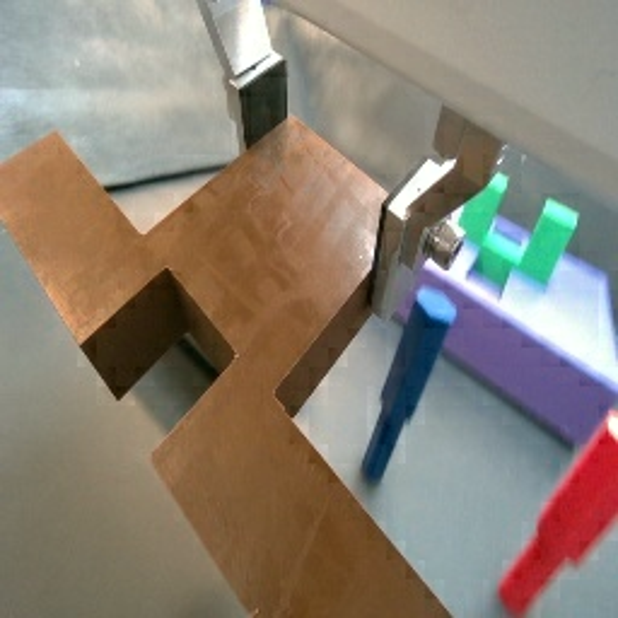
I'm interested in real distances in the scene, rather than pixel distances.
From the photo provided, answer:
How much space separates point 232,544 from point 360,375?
22.6cm

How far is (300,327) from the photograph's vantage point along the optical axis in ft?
0.391

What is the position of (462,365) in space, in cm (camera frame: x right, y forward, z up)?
(15.2, 35.6, -4.1)

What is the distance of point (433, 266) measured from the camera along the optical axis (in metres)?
0.346

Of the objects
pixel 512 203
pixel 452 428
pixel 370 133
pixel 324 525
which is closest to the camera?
pixel 324 525

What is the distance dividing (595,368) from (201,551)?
0.309m

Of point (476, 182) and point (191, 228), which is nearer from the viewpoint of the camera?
point (476, 182)

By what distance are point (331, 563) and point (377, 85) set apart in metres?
0.656

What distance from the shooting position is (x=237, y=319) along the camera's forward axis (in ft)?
0.391

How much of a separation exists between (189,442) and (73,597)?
4.38 inches

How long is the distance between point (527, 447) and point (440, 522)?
0.120 m

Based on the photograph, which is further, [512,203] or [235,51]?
[512,203]

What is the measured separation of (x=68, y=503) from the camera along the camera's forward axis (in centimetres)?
18.5

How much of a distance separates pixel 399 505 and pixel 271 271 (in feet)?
0.535

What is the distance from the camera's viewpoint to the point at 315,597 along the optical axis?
86 mm

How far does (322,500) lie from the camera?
9.6 cm

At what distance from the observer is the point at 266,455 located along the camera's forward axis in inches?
3.97

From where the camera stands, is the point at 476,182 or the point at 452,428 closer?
the point at 476,182

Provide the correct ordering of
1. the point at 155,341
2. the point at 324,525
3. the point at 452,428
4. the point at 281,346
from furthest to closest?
the point at 452,428, the point at 155,341, the point at 281,346, the point at 324,525

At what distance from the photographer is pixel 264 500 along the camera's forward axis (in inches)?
3.76

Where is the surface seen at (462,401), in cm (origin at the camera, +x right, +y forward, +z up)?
(13.6, 31.9, -6.0)

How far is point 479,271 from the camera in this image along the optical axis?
0.417 meters

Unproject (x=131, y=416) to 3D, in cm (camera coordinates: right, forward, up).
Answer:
(-10.3, 22.7, -4.9)
